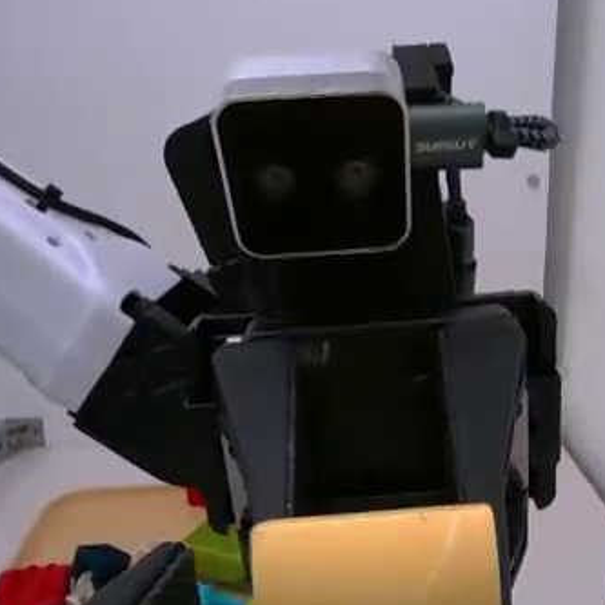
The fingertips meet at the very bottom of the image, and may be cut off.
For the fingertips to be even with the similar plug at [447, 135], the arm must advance 100 millimeters.
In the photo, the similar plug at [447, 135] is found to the right of the gripper.
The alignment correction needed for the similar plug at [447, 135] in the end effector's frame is 10 millimeters right and 38 millimeters up.
